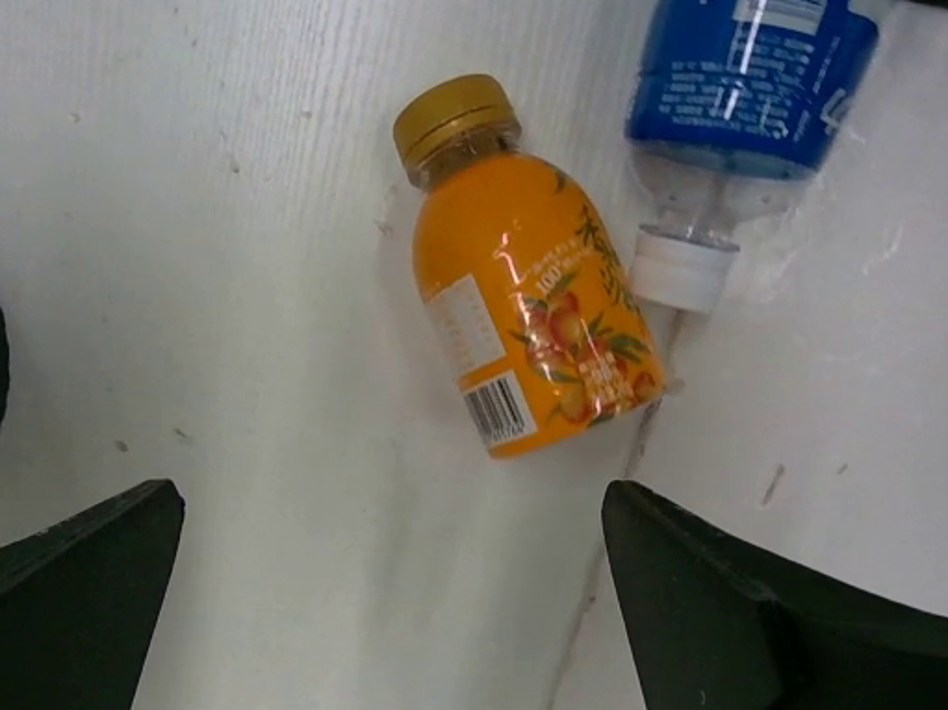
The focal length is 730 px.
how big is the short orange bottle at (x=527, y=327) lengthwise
around 115 mm
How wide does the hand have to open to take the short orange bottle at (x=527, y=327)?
That'd be about 60 mm.
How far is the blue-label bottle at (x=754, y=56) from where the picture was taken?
The blue-label bottle at (x=754, y=56) sits about 193 mm away.
